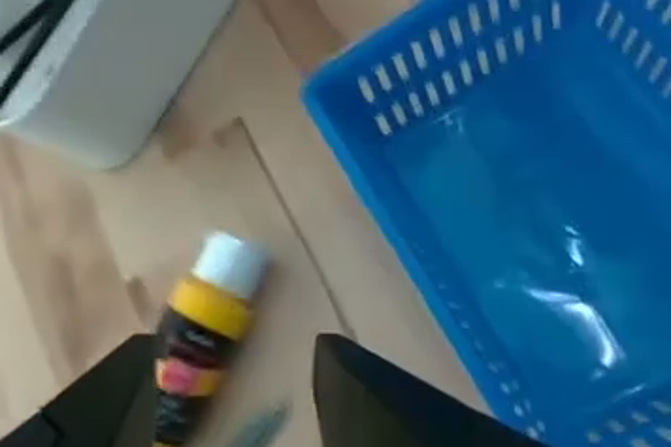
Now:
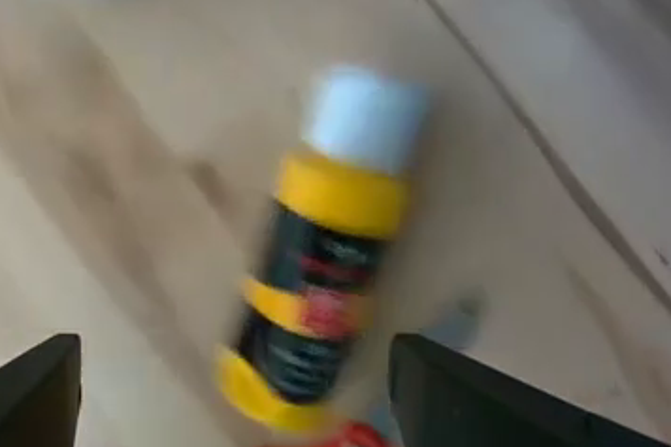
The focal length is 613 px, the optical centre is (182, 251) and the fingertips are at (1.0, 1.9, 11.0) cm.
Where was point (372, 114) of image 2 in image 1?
[233, 260]
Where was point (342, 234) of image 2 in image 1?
[203, 329]
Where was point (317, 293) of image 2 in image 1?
[178, 363]
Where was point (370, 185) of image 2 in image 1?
[225, 302]
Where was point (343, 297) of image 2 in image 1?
[197, 369]
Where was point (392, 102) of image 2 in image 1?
[246, 255]
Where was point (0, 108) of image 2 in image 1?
[18, 220]
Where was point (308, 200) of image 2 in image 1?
[186, 306]
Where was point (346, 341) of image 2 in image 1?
[200, 402]
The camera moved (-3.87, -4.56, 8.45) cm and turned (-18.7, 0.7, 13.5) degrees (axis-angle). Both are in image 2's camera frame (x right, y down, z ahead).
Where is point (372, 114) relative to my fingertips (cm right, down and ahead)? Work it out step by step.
In image 1: (233, 260)
Lens distortion: small
Without the rotation = (233, 260) rotated by (18.7, -0.7, -13.5) degrees = (204, 43)
Shift in x = 204 − 372 = -168 px
Pixels from centre = 204 − 182 = 22 px
Depth = (focal length × move right − pixels from centre × move ahead) ÷ shift = (613 × (-3.87) − 22 × 8.45) ÷ (-168) = (-2372.31 − 185.9) ÷ (-168) = -2558.21 ÷ (-168) = 15.2 cm
Right of the camera = (x − centre x) × depth ÷ focal length = (372 − 182) × 15.2 ÷ 613 = 4.7 cm
Down from the camera = (y − centre y) × depth ÷ focal length = (114 − 251) × 15.2 ÷ 613 = -3.4 cm
From the fingertips = (right, down, depth) − fingertips = (4.7, -3.4, 15.2) − (1.0, 1.9, 11.0) = (3.7, -5.3, 4.2) cm
Between the fingers? no
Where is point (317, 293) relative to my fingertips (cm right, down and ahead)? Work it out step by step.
In image 1: (178, 363)
Lens distortion: small
Without the rotation = (178, 363) rotated by (18.7, -0.7, -13.5) degrees = (173, 162)
Shift in x = 173 − 317 = -144 px
Pixels from centre = 173 − 182 = -9 px
Depth = (focal length × move right − pixels from centre × move ahead) ÷ shift = (613 × (-3.87) − (-9) × 8.45) ÷ (-144) = (-2372.31 − (-76.05)) ÷ (-144) = -2296.26 ÷ (-144) = 15.9 cm
Right of the camera = (x − centre x) × depth ÷ focal length = (317 − 182) × 15.9 ÷ 613 = 3.5 cm
Down from the camera = (y − centre y) × depth ÷ focal length = (293 − 251) × 15.9 ÷ 613 = 1.1 cm
From the fingertips = (right, down, depth) − fingertips = (3.5, 1.1, 15.9) − (1.0, 1.9, 11.0) = (2.5, -0.8, 4.9) cm
Between the fingers? no
